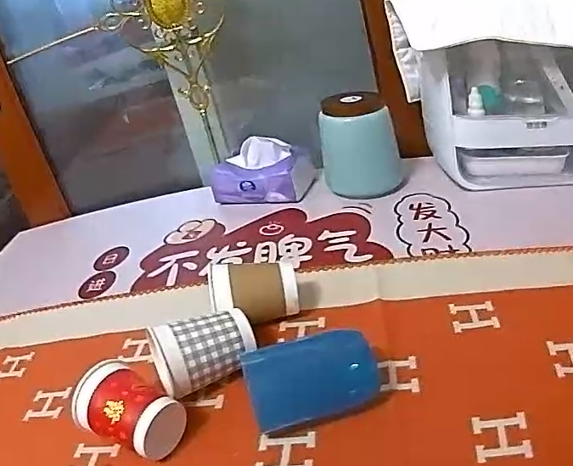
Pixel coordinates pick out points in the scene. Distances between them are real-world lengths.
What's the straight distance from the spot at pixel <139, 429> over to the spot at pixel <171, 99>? ~66.2 centimeters
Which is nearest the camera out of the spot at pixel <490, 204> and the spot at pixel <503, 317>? The spot at pixel <503, 317>
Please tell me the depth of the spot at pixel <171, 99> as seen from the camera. ~89.7 centimeters
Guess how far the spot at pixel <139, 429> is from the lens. ~37.3 centimeters
